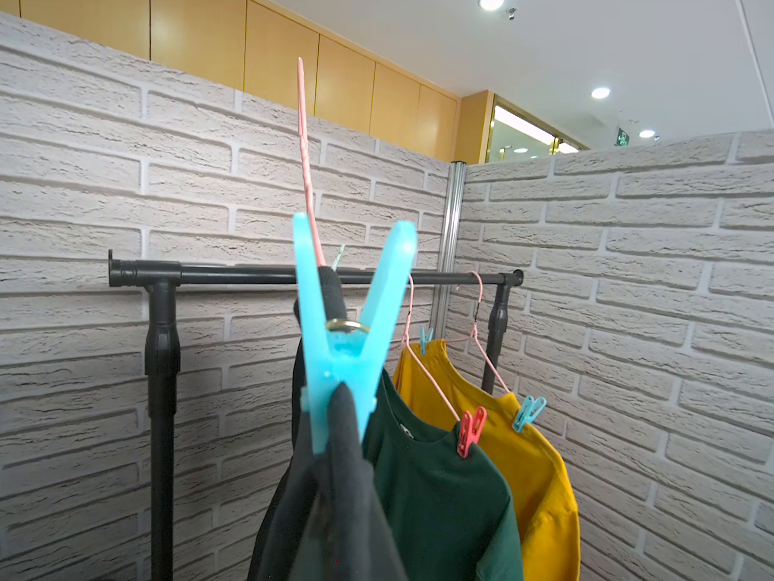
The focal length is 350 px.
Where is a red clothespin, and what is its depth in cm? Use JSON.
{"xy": [470, 427], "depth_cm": 38.4}
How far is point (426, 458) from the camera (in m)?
0.441
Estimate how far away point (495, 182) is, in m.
0.860
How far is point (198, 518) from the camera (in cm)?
68.1
